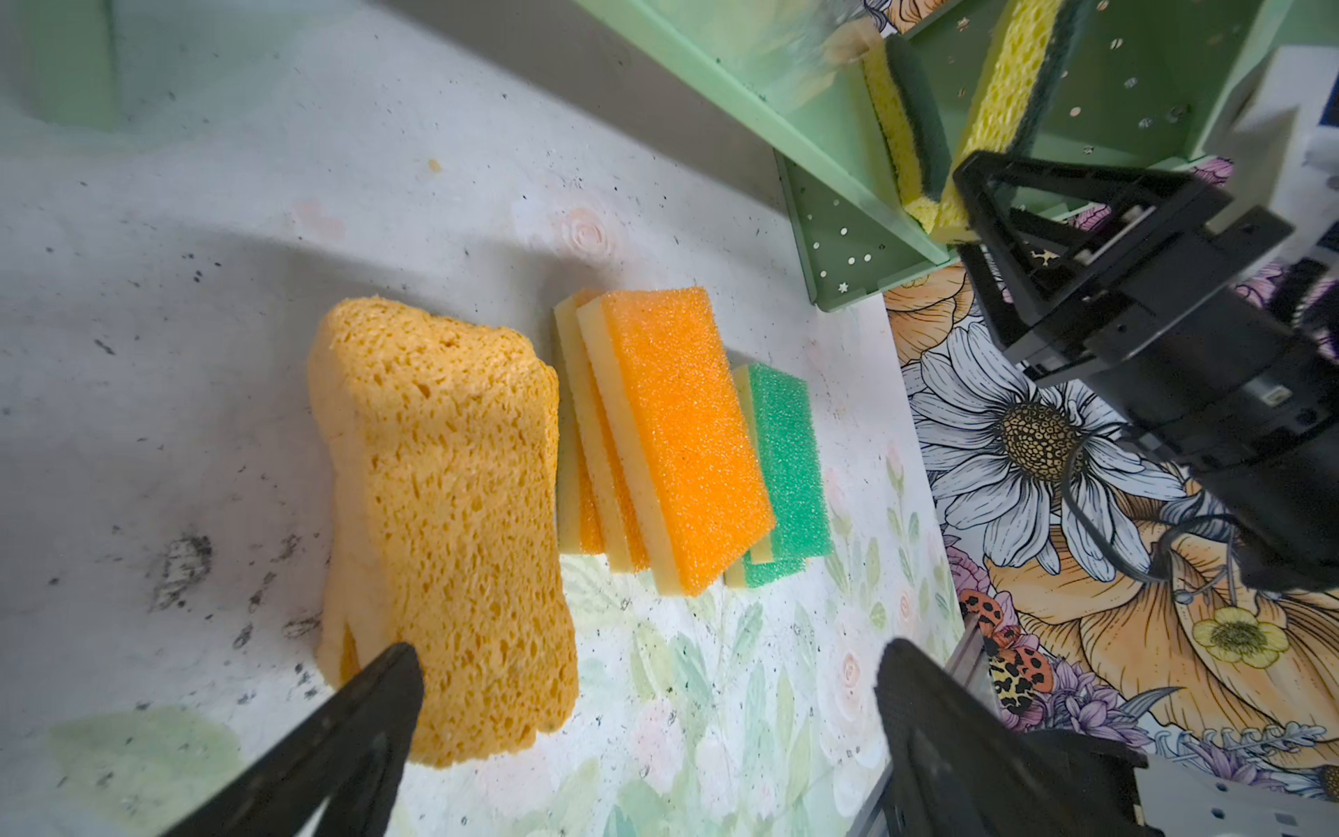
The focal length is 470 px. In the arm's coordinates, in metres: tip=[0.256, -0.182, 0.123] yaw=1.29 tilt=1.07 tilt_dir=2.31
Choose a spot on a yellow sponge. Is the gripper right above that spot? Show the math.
Yellow sponge: at (448, 508)
Spot straight below the gripper: (518, 657)
Offset right in the image ~ -0.024 m
Offset up in the image ~ 0.035 m
Image right, in the arm's axes = (cos(yaw), sin(yaw)) = (cos(1.29), sin(1.29)) = (0.277, 0.961)
Image up, in the arm's axes = (-sin(yaw), cos(yaw)) = (-0.961, 0.277)
Move = offset right * image right + offset up * image up = -0.024 * (0.277, 0.961) + 0.035 * (-0.961, 0.277) = (-0.040, -0.013) m
New position = tip + move = (0.256, -0.182) + (-0.040, -0.013) = (0.216, -0.195) m
Length of the move = sqrt((-0.040)**2 + (-0.013)**2) = 0.042 m
Lined up (within 0.02 m)? 0.042 >= 0.02, so no
